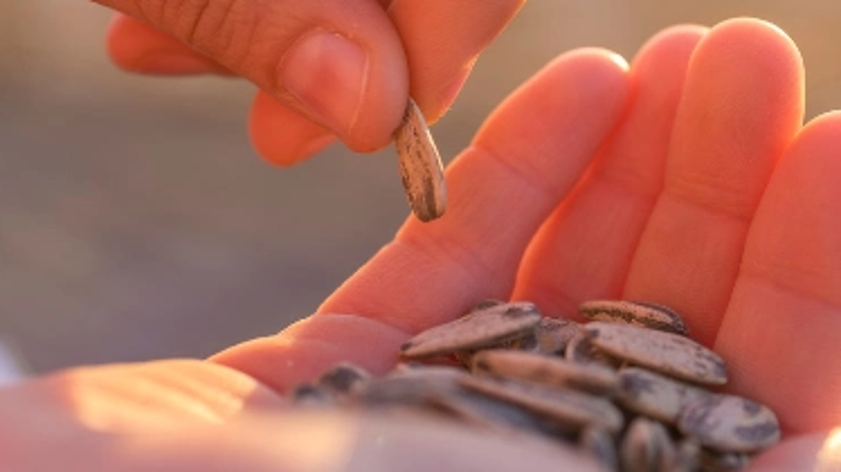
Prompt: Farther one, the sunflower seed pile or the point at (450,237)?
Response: The point at (450,237)

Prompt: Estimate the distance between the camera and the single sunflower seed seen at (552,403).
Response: Around 245 millimeters

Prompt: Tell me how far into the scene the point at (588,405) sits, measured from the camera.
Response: Around 247 millimeters

